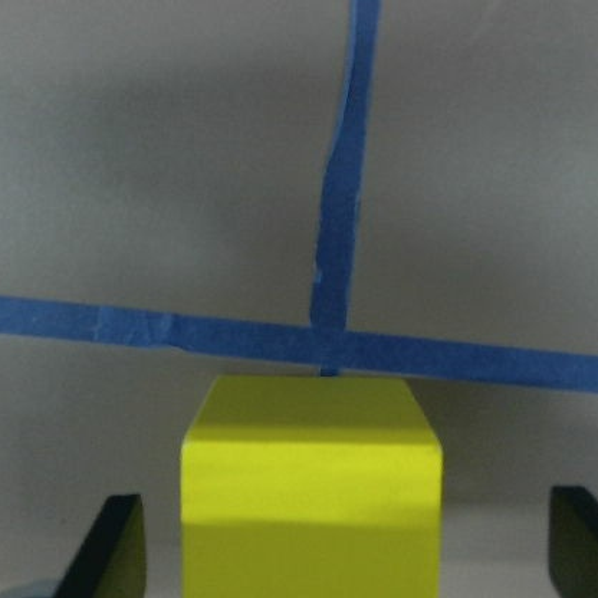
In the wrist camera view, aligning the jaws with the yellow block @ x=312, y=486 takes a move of 0.01 m to the left and 0.02 m up.
